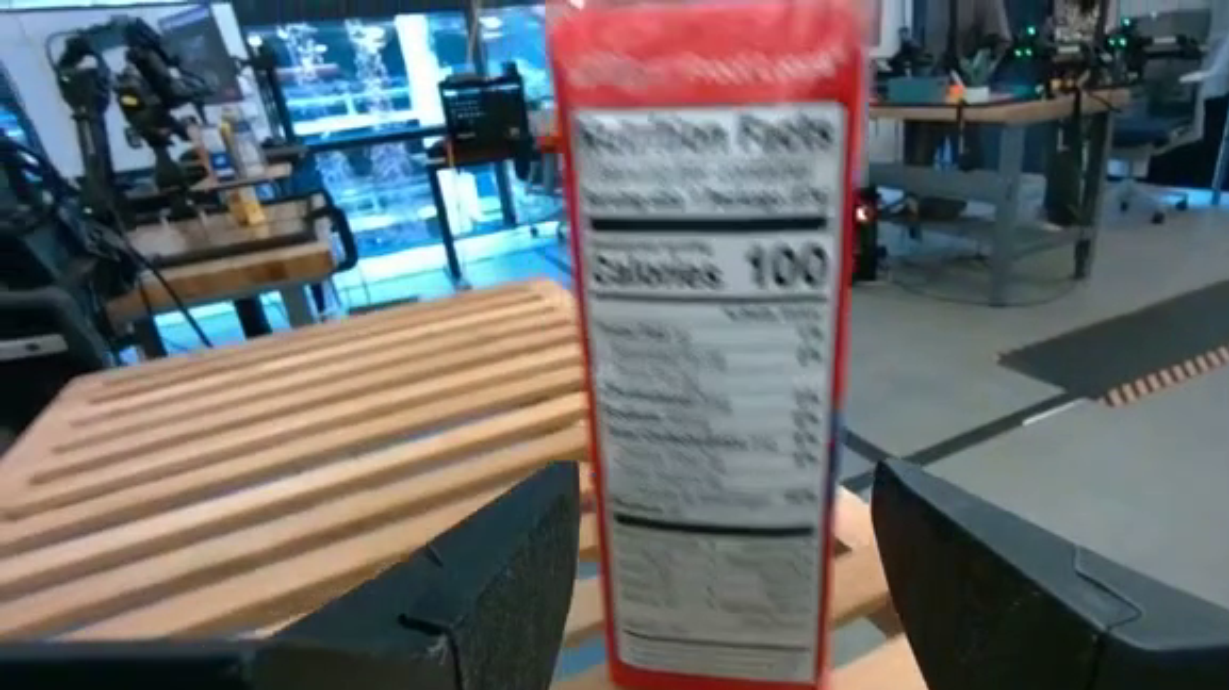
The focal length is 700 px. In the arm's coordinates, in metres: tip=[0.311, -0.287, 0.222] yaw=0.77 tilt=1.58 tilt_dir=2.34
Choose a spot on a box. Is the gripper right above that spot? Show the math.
Box: pixel (708, 343)
Going straight down, the gripper lands at: (744, 498)
Error right in the picture ≈ -0.005 m
Error up in the picture ≈ 0.001 m
Picture right, in the arm's axes = (cos(yaw), sin(yaw)) = (cos(0.77), sin(0.77)) = (0.718, 0.696)
Picture up, in the arm's axes = (-sin(yaw), cos(yaw)) = (-0.696, 0.718)
Move = error right × picture right + error up × picture up = -0.005 × (0.718, 0.696) + 0.001 × (-0.696, 0.718) = (-0.004, -0.003) m
Goal = tip + move = (0.311, -0.287) + (-0.004, -0.003) = (0.307, -0.290) m
Length of the move = √((-0.004)² + (-0.003)²) = 0.005 m
Lined up (within 0.02 m)? 0.005 < 0.02, so yes
